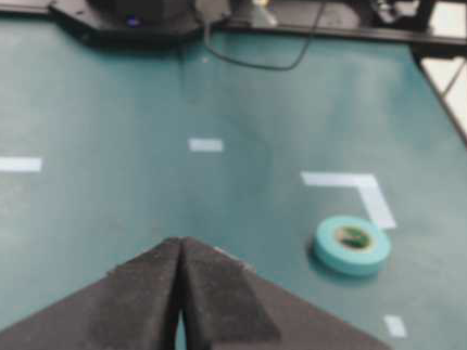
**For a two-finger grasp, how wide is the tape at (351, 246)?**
51 millimeters

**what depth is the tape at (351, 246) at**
494 millimeters

